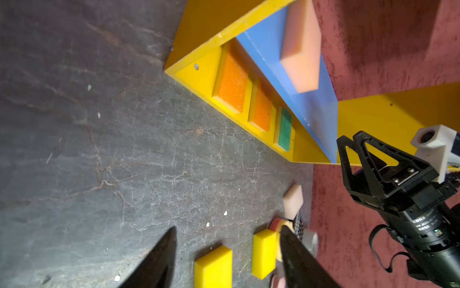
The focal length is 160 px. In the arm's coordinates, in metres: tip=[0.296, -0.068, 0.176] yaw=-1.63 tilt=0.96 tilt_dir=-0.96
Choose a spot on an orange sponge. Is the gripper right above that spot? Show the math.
Orange sponge: pixel (301, 52)
Where the gripper would land: (128, 192)
Offset right in the image ~ 0.129 m
Offset up in the image ~ 0.160 m
Image right, in the arm's axes = (cos(yaw), sin(yaw)) = (cos(-1.63), sin(-1.63)) = (-0.059, -0.998)
Image up, in the arm's axes = (-sin(yaw), cos(yaw)) = (0.998, -0.059)
Move = offset right * image right + offset up * image up = 0.129 * (-0.059, -0.998) + 0.160 * (0.998, -0.059) = (0.152, -0.138) m
New position = tip + move = (0.296, -0.068) + (0.152, -0.138) = (0.448, -0.206) m
Length of the move = sqrt(0.152**2 + (-0.138)**2) = 0.205 m
Lined up (within 0.02 m)? 0.205 >= 0.02, so no
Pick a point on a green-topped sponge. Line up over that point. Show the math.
Green-topped sponge: pixel (281, 141)
Where the gripper would land: (128, 192)
Offset right in the image ~ 0.384 m
Offset up in the image ~ 0.080 m
Image right, in the arm's axes = (cos(yaw), sin(yaw)) = (cos(-1.63), sin(-1.63)) = (-0.059, -0.998)
Image up, in the arm's axes = (-sin(yaw), cos(yaw)) = (0.998, -0.059)
Move = offset right * image right + offset up * image up = 0.384 * (-0.059, -0.998) + 0.080 * (0.998, -0.059) = (0.057, -0.388) m
New position = tip + move = (0.296, -0.068) + (0.057, -0.388) = (0.353, -0.456) m
Length of the move = sqrt(0.057**2 + (-0.388)**2) = 0.392 m
Already lined up (within 0.02 m)? 0.392 >= 0.02, so no
